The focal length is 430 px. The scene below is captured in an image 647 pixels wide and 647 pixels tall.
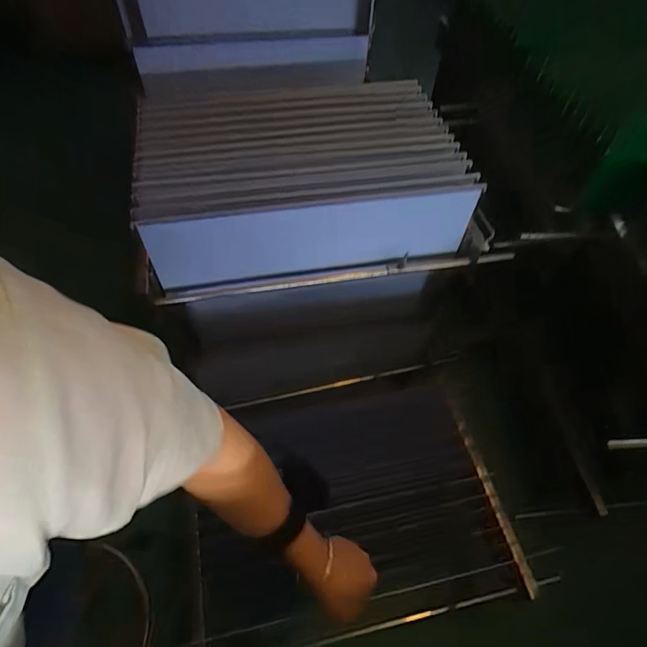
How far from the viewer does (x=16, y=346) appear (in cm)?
16.2

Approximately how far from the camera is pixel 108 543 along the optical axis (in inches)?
32.85

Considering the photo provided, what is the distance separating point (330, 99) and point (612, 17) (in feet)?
2.134

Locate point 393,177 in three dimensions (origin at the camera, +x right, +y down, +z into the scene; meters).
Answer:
(0.109, -0.228, 0.673)

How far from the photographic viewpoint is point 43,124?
131.4 centimetres

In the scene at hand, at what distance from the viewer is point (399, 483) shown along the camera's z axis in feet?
2.389

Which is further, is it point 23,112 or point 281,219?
point 23,112

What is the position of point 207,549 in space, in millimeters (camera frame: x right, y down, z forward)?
(-190, 370, 708)

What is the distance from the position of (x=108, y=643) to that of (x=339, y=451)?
1.769ft

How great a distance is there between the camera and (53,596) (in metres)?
0.392

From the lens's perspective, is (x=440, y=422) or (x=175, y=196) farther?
(x=440, y=422)

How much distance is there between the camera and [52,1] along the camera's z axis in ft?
3.080

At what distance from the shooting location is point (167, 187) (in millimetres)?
640

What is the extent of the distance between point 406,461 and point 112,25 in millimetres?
990

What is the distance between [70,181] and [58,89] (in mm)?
306

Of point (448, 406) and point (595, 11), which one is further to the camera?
point (595, 11)

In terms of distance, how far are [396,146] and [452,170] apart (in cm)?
11.7

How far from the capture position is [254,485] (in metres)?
0.425

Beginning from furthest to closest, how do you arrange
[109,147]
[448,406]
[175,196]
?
[109,147]
[448,406]
[175,196]

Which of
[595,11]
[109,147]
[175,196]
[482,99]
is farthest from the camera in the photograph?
[109,147]

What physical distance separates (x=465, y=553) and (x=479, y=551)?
0.075 ft

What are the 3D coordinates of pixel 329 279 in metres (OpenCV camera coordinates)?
(0.010, -0.073, 0.721)

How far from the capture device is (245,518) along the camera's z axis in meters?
0.436
